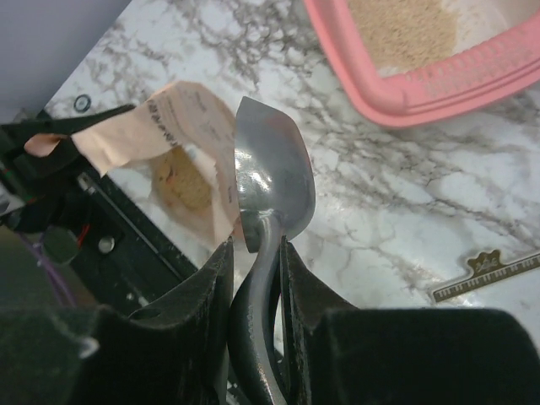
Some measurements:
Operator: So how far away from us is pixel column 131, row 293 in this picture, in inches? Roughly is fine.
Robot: 21 inches
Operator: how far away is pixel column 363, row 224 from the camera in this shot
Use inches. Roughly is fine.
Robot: 19 inches
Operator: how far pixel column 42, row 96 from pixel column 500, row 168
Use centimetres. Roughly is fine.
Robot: 85 centimetres
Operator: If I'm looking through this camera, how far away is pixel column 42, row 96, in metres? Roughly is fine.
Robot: 0.69 metres
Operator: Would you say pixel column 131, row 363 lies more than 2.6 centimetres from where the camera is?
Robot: yes
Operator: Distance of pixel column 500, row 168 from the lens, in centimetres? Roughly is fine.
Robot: 44 centimetres
